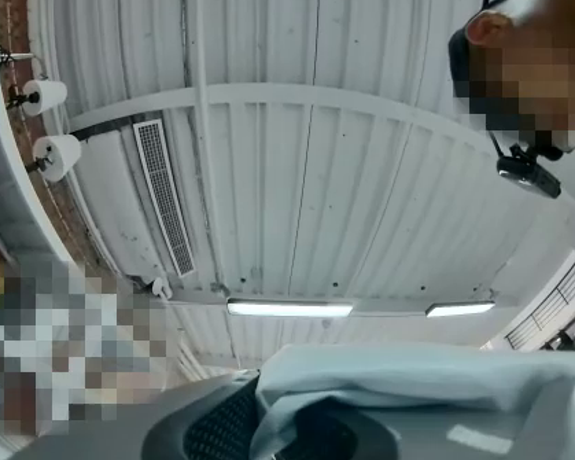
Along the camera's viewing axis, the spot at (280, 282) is 2.15 m out.
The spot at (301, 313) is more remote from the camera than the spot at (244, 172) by 0.30 m.
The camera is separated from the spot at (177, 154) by 1.43 m.
